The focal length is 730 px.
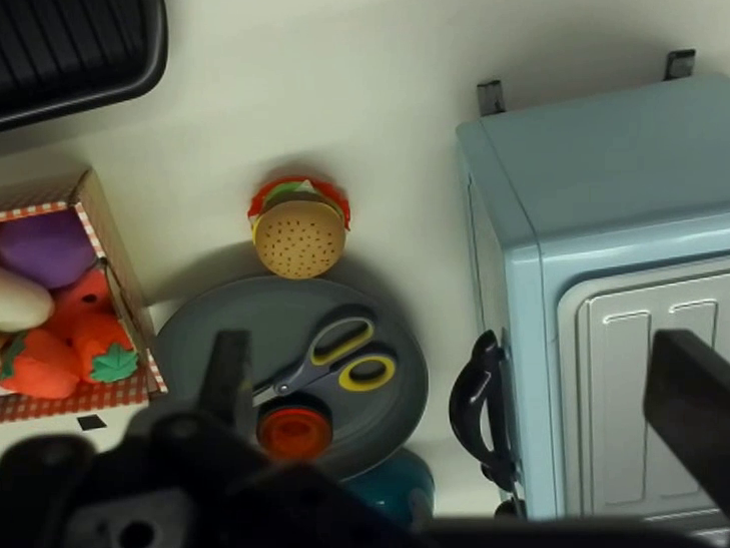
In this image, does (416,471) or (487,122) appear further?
(416,471)

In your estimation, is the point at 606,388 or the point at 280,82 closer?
the point at 606,388

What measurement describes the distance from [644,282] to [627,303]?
0.048 feet

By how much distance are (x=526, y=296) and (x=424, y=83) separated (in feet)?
0.718

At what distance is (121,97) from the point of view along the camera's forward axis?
506 mm

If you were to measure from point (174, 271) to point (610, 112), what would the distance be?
362 millimetres

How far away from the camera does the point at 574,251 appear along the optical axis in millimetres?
379

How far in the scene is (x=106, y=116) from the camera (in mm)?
540

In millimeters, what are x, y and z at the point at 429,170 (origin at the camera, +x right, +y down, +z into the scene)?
(49, -81, 582)

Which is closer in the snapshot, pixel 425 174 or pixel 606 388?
pixel 606 388

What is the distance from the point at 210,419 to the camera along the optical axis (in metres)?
0.117

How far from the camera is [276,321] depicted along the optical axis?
643 millimetres

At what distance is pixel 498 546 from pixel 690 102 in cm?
45.9

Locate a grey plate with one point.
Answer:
[220, 319]

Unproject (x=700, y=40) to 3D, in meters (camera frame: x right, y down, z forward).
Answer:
(0.236, -0.166, 0.541)

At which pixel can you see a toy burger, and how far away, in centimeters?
[300, 233], 53.5 centimeters

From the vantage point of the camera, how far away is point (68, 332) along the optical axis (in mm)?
548

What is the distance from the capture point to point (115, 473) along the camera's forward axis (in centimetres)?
11.0

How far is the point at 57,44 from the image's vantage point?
0.502 meters
